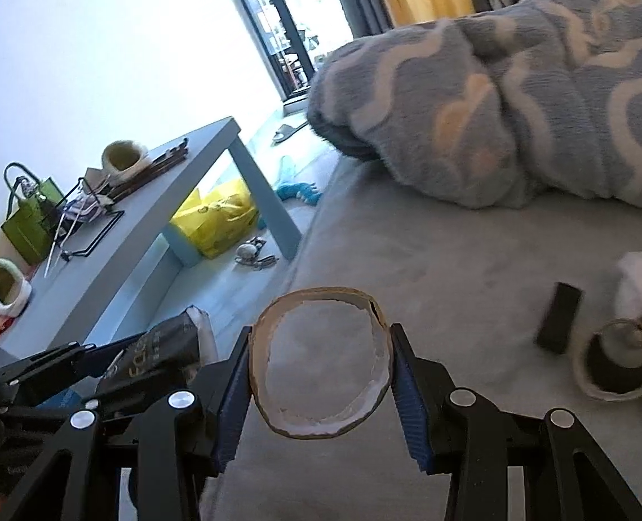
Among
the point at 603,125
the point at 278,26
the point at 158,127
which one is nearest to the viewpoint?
the point at 603,125

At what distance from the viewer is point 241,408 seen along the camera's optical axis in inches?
3.69

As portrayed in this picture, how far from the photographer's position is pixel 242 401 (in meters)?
0.10

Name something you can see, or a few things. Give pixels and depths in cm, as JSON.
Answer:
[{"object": "grey bed", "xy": [435, 258], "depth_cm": 25.0}, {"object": "blue low table", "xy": [187, 185], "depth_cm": 63.6}, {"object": "cardboard tube", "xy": [320, 365], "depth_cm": 21.7}, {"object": "yellow plastic bag", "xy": [218, 216], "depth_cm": 118.8}, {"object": "blue patterned blanket", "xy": [576, 89], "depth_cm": 18.8}]

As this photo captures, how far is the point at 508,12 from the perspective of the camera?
0.749 feet

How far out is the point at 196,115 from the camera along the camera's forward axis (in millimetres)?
1431

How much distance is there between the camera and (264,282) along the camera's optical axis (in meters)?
1.03

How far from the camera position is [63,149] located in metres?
0.82

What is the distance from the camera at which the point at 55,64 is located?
0.74m

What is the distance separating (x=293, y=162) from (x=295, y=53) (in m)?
1.04

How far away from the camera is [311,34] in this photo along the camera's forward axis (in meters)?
1.94

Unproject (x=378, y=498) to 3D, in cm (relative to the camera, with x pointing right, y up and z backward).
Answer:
(2.8, -11.8, -14.0)

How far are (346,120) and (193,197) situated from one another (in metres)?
1.05

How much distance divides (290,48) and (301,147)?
0.94m

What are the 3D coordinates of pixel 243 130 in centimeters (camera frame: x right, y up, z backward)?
(-42.7, 71.4, -178.1)

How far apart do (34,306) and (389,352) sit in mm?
685

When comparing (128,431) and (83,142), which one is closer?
(128,431)

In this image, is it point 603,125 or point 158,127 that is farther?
point 158,127
